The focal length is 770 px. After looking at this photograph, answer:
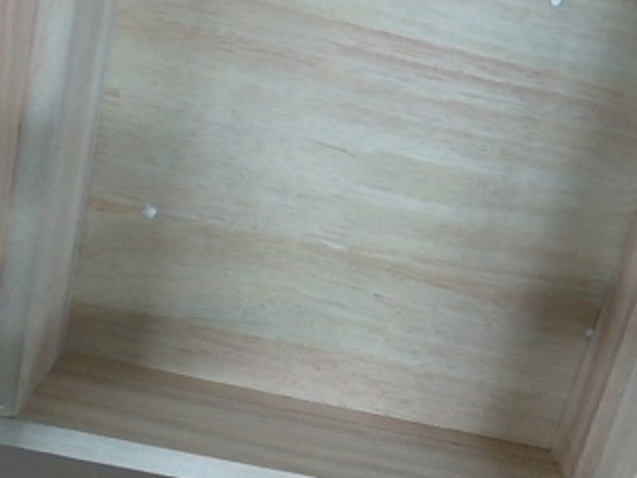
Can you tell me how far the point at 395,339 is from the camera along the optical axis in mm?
392

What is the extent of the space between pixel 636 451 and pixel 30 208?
24.7cm

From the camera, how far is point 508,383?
1.316 feet

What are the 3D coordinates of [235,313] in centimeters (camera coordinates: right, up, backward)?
(-4.1, -3.7, -38.6)

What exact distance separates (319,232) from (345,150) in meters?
0.042

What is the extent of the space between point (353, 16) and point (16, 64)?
14.7cm

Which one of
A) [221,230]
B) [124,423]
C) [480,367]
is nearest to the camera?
[124,423]

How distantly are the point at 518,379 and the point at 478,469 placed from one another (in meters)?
0.052

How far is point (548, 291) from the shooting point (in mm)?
386

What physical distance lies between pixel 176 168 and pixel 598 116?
20.0cm

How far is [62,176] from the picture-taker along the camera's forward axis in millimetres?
318

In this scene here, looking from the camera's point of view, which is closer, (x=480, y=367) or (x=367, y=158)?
(x=367, y=158)

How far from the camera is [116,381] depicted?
1.224 feet

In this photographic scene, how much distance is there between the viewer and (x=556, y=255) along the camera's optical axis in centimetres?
38.1

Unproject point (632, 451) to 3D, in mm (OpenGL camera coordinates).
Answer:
(117, -79, -286)

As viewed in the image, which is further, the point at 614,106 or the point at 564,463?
the point at 564,463

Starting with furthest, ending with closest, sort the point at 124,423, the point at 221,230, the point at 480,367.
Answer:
the point at 480,367 → the point at 221,230 → the point at 124,423

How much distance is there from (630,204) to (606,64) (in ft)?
0.228

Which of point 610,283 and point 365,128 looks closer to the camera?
point 365,128

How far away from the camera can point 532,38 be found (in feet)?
1.141

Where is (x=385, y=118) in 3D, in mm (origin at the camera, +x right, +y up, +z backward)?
(31, 56, -358)

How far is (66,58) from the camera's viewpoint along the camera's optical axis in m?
0.291

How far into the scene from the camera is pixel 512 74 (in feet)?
1.157
